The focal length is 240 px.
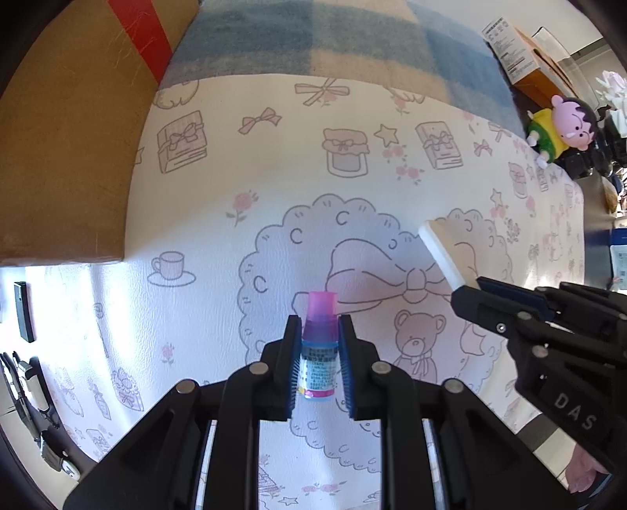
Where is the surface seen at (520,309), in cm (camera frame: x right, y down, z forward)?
(9.7, 2.4, 8.4)

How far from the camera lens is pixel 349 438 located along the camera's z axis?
14.9 centimetres

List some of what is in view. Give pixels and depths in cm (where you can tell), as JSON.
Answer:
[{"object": "small pink-faced figurine", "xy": [560, 128]}, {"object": "cream flat stick", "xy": [445, 255], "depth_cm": 13.0}, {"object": "brown cardboard box", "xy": [66, 137]}, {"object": "white mat", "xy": [274, 196], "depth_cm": 14.1}, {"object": "small bottle", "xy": [318, 353], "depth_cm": 10.9}]

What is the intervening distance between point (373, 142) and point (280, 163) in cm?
6.7

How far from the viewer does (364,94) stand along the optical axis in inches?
5.93

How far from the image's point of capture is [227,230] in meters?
0.137

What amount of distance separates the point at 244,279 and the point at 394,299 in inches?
3.78

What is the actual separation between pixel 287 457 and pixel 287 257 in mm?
157

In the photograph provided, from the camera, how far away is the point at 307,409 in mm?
144

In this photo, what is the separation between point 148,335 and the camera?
129 mm

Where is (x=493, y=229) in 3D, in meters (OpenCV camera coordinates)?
(0.151, -0.027, 0.168)

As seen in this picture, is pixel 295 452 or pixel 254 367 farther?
pixel 295 452

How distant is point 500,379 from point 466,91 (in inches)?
11.76

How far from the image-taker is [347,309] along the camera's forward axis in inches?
5.83

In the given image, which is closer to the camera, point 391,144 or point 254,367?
point 254,367

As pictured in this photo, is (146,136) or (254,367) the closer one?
(254,367)

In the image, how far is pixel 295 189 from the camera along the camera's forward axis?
143 millimetres

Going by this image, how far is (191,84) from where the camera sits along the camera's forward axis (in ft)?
0.429
